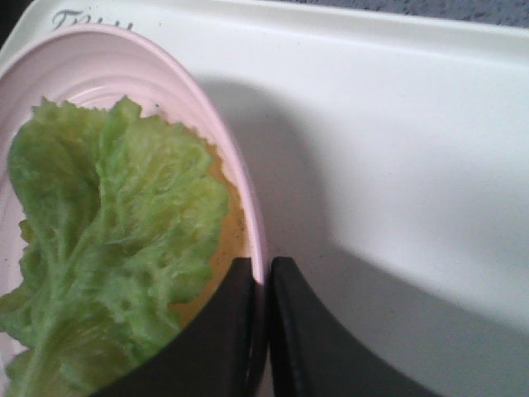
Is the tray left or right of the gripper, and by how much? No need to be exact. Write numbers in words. five centimetres right
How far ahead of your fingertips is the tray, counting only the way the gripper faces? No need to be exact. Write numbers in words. seven centimetres
